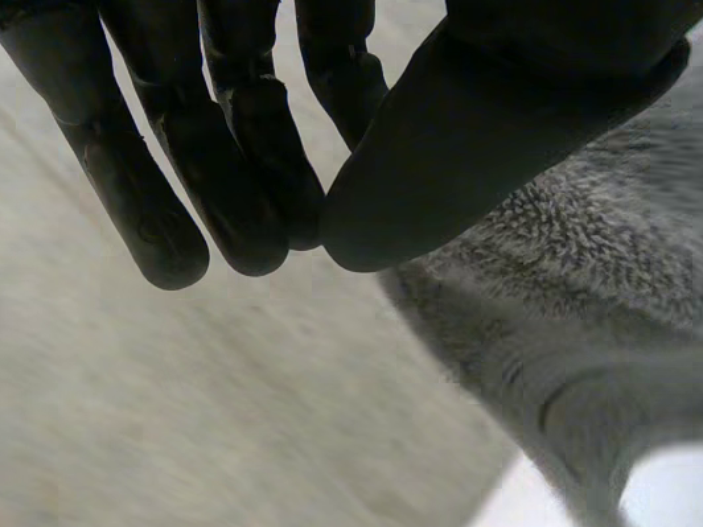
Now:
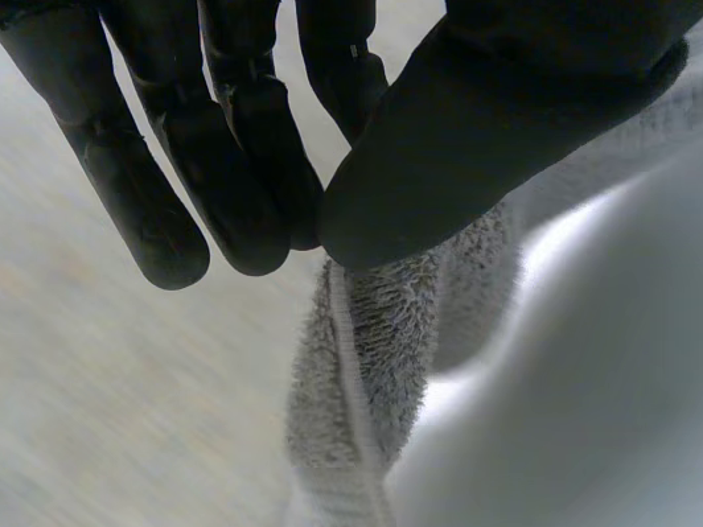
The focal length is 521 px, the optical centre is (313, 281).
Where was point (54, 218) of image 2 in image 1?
[28, 433]
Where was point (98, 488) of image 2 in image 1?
out of view
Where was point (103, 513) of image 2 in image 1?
out of view
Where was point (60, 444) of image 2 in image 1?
out of view
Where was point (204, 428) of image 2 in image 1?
out of view
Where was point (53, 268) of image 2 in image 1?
[15, 485]
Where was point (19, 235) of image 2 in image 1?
out of view
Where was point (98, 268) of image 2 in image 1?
[60, 487]
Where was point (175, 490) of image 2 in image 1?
out of view
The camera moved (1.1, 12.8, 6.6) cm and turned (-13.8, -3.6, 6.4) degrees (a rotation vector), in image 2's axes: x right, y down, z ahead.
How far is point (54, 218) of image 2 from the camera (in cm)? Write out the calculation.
Same point in image 1: (28, 433)
Lens distortion: small
With the camera's turn undone = (28, 433) rotated by (13.8, 3.6, -6.4) degrees = (91, 328)
Parallax in y = 328 - 218 = 110 px
Pixels from centre = 328 - 281 = 47 px
Depth = (focal length * move down - pixels from centre * move ahead) / parallax = (521 * 12.8 - 47 * 6.6) / 110 = (6668.8 - 310.2) / 110 = 6358.6 / 110 = 57.8 cm
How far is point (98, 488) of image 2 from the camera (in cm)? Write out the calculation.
Same point in image 1: out of view, so can't triangulate
Depth ≈ 55.6 cm
